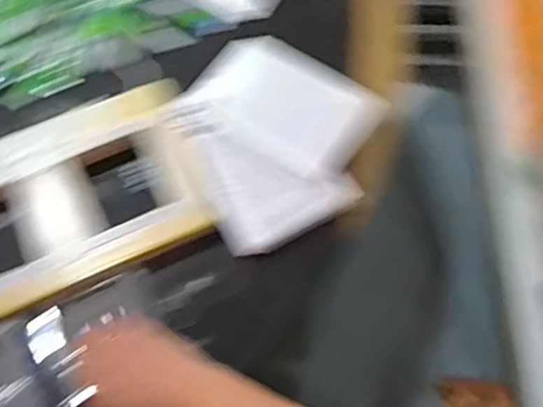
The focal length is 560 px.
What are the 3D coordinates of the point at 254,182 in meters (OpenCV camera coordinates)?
(-0.018, -0.022, 0.584)

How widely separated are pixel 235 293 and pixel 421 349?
92.5 cm

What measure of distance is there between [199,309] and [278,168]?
16.6 centimetres

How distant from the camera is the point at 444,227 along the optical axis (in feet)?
4.721

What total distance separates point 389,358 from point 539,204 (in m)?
0.905

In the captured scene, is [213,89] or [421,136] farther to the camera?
[421,136]

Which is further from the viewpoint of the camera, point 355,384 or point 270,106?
point 355,384

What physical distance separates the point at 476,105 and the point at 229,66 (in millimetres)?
291

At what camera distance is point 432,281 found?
1410 mm

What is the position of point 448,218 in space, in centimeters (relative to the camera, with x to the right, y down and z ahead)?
(45.2, 3.8, 143.3)

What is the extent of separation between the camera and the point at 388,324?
146.9cm

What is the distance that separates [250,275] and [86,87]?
28.0 cm

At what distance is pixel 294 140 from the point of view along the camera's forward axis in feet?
1.960

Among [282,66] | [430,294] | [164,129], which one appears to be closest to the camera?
[164,129]

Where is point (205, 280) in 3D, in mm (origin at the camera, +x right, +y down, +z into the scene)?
(-68, 79, 581)

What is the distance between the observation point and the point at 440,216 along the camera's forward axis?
145.7 centimetres

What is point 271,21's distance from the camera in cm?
65.9

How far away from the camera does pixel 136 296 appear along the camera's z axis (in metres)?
0.572

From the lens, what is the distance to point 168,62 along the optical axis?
640 mm

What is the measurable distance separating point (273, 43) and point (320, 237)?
0.771ft

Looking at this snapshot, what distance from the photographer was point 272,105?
2.026 ft

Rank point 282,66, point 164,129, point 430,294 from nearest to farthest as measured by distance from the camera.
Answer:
1. point 164,129
2. point 282,66
3. point 430,294

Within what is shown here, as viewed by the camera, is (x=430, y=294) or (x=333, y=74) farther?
(x=430, y=294)
